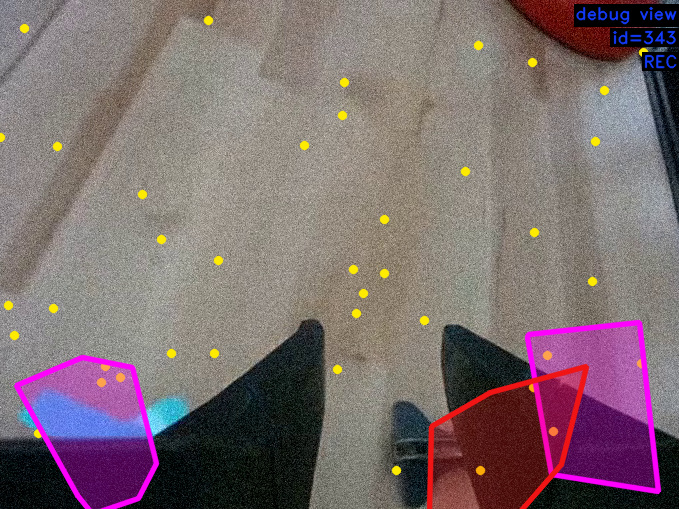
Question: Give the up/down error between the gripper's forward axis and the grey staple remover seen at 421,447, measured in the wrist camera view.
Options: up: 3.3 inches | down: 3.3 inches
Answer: down: 3.3 inches

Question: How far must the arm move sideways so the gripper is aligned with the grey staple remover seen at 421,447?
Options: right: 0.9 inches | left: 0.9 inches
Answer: right: 0.9 inches

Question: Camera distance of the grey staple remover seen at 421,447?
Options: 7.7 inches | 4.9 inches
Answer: 7.7 inches

